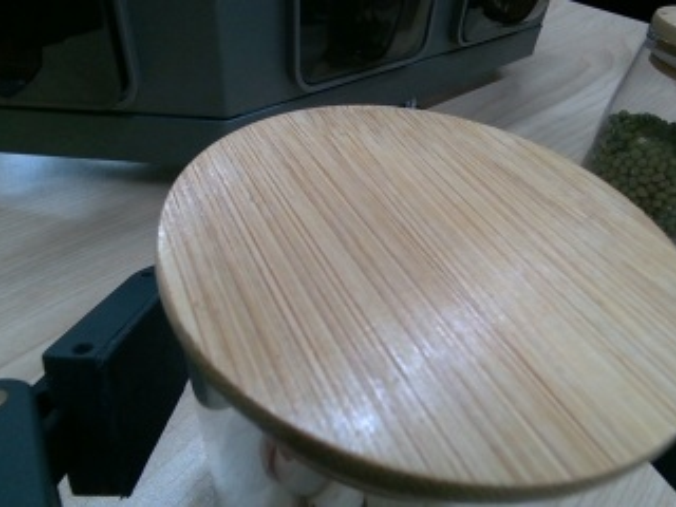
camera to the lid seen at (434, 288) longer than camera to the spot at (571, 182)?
No

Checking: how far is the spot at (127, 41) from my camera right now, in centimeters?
14.4 centimeters

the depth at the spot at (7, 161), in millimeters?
197 millimeters

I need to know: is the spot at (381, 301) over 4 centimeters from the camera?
Yes

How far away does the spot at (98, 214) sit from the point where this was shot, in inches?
7.0 inches

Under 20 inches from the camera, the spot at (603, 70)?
Yes

